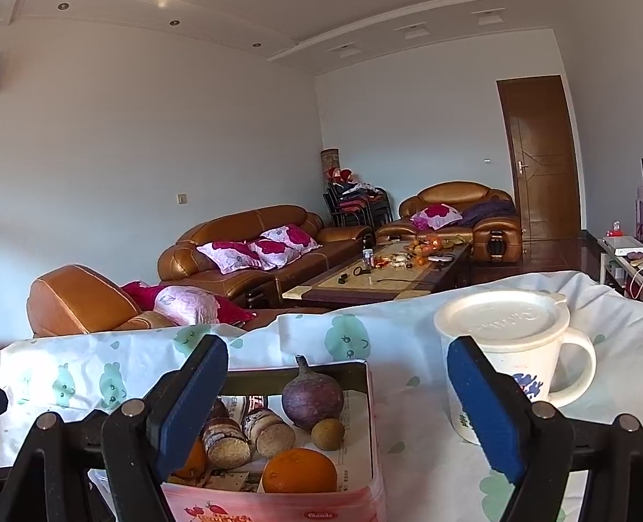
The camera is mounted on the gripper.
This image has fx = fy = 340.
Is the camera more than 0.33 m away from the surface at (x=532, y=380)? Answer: nope
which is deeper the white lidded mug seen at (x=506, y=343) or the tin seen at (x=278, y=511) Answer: the white lidded mug
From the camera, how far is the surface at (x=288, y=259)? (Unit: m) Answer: roughly 2.83 m
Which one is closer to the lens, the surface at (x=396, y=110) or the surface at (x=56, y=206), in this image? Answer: the surface at (x=56, y=206)
